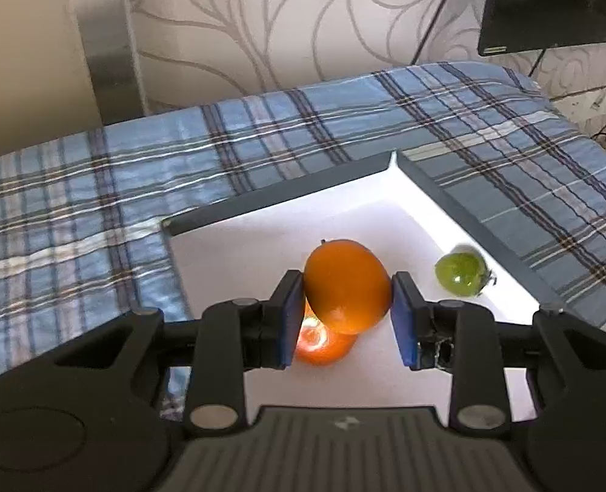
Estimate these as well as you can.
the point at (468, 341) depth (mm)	87
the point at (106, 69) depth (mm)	412
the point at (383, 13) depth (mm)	549
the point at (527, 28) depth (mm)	549
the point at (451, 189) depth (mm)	343
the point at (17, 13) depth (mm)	338
